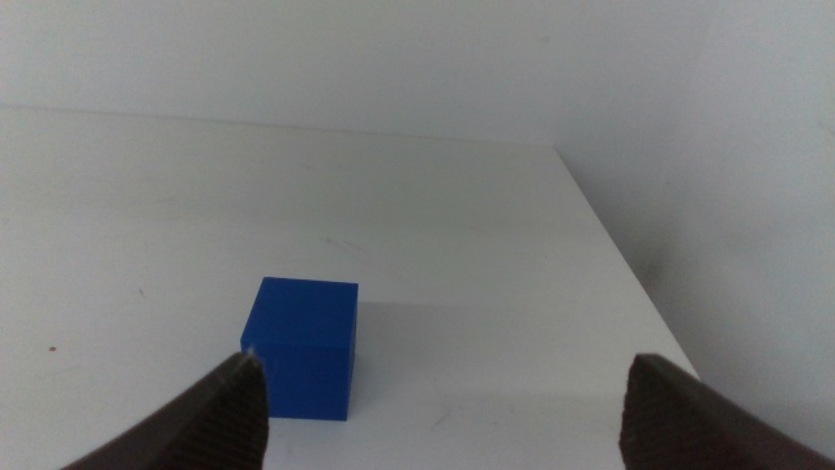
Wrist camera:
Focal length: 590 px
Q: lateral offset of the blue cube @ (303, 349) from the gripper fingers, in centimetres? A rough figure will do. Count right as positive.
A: -6
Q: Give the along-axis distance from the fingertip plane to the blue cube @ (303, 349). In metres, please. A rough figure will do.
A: 0.13
